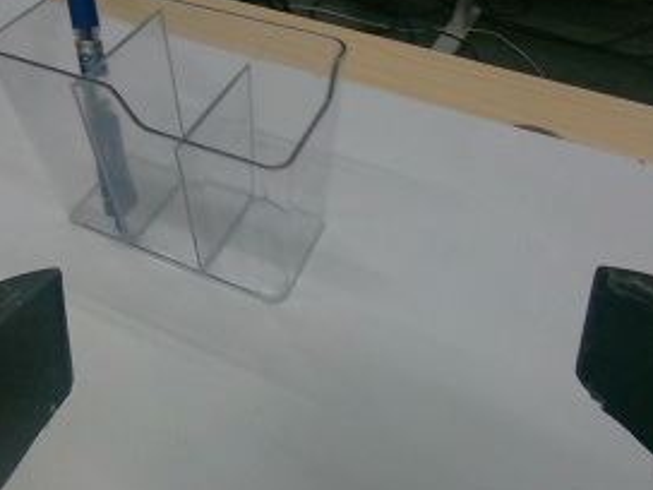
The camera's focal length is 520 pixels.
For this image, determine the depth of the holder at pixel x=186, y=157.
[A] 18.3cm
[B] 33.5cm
A
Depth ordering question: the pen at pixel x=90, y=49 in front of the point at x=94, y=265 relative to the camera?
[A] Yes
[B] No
A
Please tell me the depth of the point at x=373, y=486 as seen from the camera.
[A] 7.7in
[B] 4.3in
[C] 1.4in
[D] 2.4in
A
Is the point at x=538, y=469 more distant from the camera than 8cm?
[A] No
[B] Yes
B
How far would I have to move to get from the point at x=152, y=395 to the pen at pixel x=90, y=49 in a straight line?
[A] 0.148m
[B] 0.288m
A
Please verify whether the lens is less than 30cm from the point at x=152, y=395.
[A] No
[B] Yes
B
